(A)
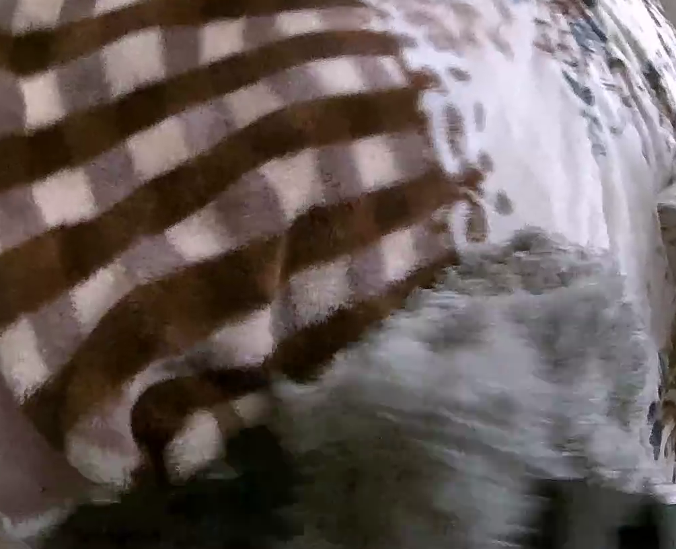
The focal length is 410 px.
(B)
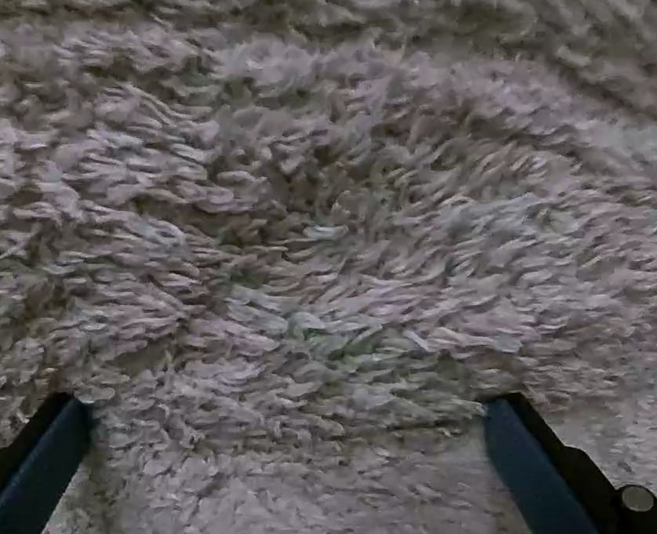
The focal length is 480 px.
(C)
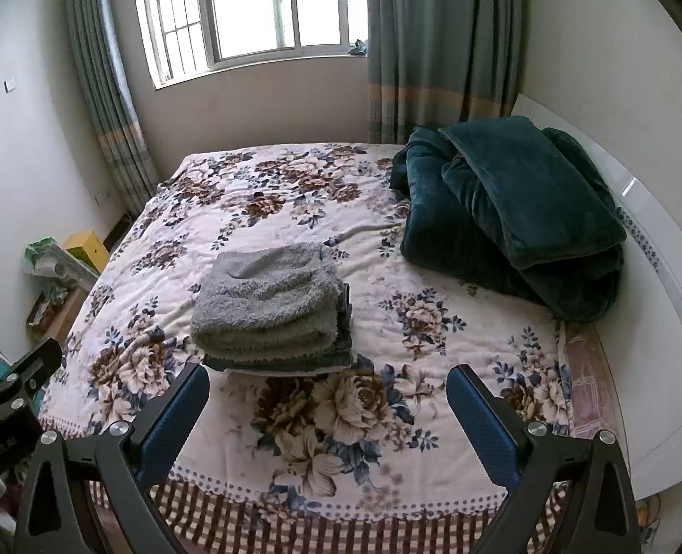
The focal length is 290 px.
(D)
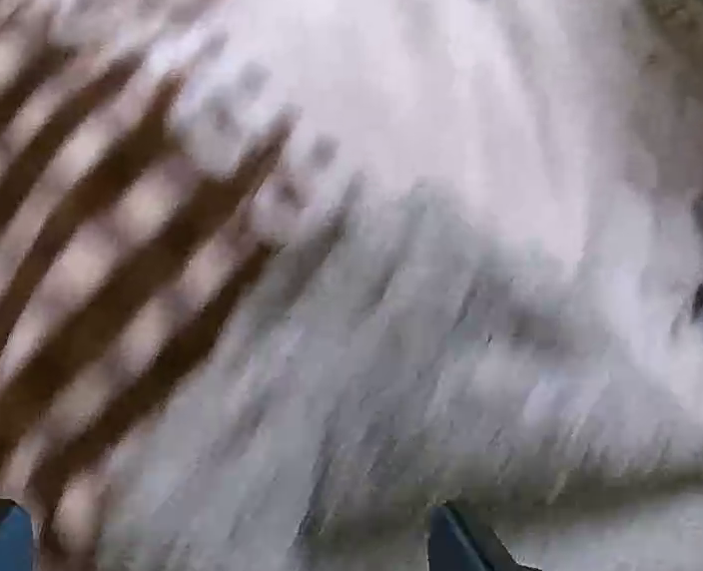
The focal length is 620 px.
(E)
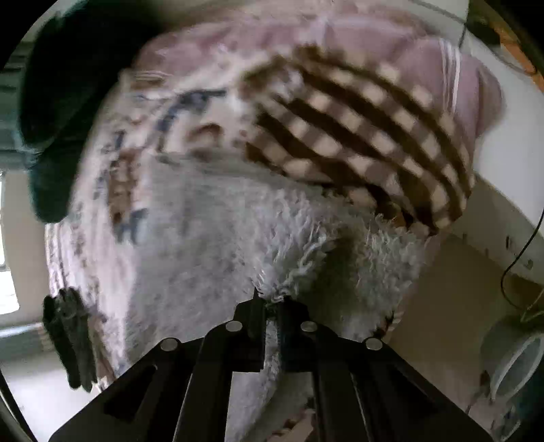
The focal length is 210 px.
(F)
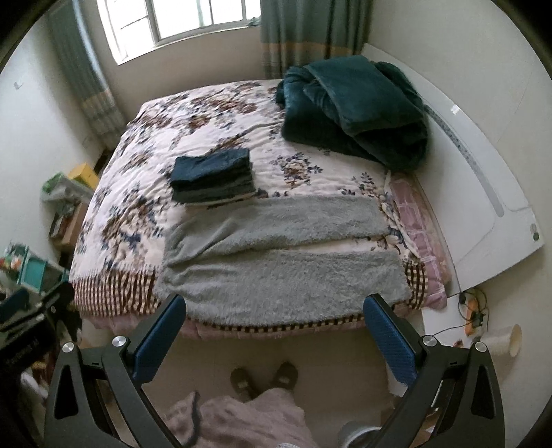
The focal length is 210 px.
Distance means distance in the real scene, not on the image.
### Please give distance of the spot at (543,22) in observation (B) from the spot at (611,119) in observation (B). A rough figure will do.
~4 cm

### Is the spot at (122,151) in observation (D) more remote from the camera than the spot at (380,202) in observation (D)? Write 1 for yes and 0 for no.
0

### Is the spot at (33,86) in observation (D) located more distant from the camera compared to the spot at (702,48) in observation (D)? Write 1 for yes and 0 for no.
0

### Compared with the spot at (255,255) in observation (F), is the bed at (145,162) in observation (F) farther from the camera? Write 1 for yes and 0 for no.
1

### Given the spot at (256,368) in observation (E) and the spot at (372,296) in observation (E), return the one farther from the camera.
I think the spot at (372,296) in observation (E).

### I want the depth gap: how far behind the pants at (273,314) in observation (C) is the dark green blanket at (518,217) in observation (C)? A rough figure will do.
Just about 18 cm.

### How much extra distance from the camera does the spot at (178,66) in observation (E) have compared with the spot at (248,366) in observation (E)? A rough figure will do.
I'd say 21 cm.

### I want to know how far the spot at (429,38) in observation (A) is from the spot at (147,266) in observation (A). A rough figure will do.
Around 17 cm, point to point.

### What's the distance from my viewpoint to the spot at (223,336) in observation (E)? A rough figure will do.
Estimated at 7 cm.

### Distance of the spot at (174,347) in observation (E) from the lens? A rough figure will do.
I'd say 6 cm.

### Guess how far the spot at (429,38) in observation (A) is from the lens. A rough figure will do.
18 cm, roughly.

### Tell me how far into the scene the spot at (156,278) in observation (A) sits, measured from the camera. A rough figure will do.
Depth: 10 cm.

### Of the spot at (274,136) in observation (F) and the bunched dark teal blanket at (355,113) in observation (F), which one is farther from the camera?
The spot at (274,136) in observation (F) is deeper.

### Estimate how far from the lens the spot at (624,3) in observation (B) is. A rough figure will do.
Approximately 13 cm.

